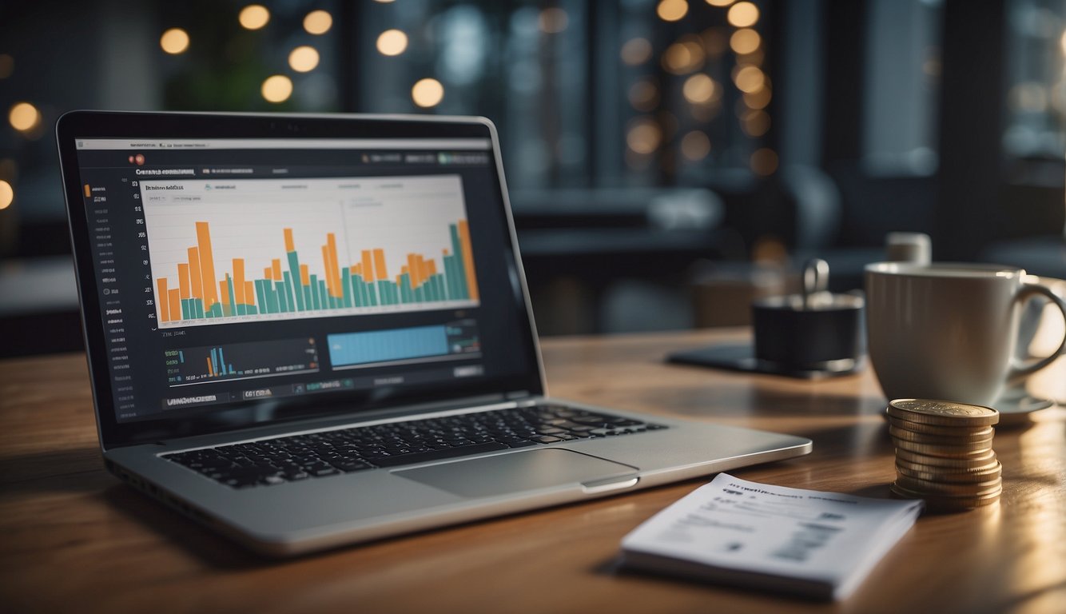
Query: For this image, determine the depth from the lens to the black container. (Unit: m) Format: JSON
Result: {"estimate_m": 1.008}
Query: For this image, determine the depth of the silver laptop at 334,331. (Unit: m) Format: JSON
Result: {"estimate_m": 0.827}
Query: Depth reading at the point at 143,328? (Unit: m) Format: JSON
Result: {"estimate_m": 0.766}
